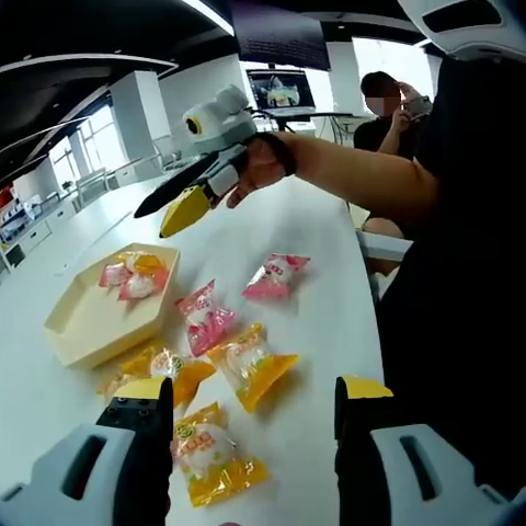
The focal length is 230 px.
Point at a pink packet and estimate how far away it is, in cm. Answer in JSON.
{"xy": [272, 282], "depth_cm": 21.8}
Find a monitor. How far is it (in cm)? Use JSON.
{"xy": [282, 90], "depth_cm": 83.7}
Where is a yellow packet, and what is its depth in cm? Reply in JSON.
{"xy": [244, 358], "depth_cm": 15.6}
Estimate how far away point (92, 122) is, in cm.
361.2
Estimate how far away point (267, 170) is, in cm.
28.5
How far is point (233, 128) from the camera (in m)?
0.23
